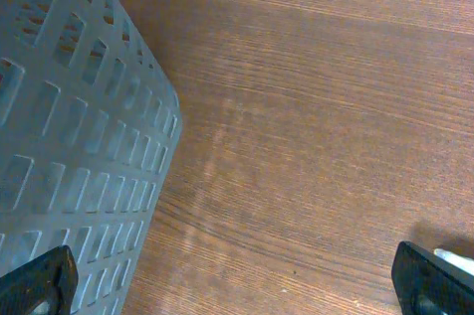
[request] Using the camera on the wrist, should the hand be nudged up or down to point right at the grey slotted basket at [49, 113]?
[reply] In the camera picture, the vertical way to aim at the grey slotted basket is up.
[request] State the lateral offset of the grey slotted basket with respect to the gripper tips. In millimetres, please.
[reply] The lateral offset of the grey slotted basket from the gripper fingertips is 91 mm to the left.
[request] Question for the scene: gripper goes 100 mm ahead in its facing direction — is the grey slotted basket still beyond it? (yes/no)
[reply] No.
